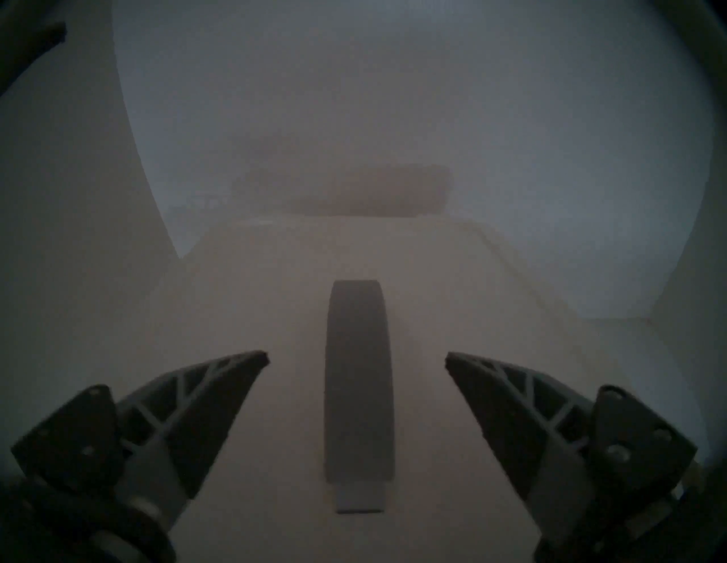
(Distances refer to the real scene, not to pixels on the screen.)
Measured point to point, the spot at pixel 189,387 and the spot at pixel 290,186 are 37.5 cm apart.
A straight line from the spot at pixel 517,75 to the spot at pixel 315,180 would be 29.5 cm long.
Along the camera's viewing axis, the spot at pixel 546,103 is 29.8 cm out.
